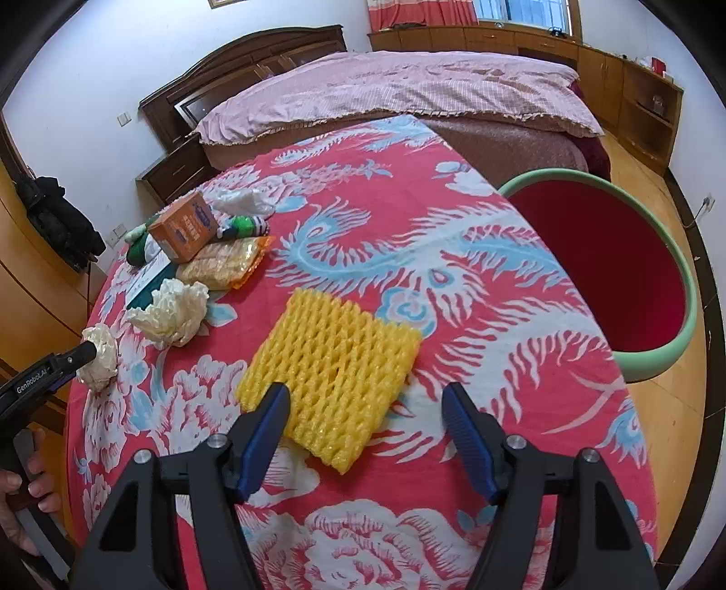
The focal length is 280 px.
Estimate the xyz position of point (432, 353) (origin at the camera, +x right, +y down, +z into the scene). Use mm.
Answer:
(35, 19, 138)

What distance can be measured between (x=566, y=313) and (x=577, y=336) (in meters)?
0.015

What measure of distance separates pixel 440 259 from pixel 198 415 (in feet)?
0.611

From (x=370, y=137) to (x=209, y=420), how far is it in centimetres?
35.8

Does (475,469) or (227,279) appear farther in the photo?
(227,279)

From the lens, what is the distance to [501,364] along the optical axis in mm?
125

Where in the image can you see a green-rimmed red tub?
(635,268)

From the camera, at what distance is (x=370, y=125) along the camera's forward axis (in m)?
0.342

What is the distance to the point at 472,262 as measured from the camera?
0.533ft

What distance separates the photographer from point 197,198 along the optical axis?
0.647ft

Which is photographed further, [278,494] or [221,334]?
[221,334]

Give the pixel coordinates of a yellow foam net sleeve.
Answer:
[333,376]

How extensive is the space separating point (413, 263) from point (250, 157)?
4.400 feet

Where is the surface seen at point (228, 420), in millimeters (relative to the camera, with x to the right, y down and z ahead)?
(-80, 62, 143)

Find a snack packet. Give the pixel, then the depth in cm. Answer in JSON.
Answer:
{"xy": [226, 268], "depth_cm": 19.2}

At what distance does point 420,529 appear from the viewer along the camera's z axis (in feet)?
0.304

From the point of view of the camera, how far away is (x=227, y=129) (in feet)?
3.616

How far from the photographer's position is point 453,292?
0.505 feet

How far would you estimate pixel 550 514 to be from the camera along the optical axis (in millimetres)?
79

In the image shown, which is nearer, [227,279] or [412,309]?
[412,309]
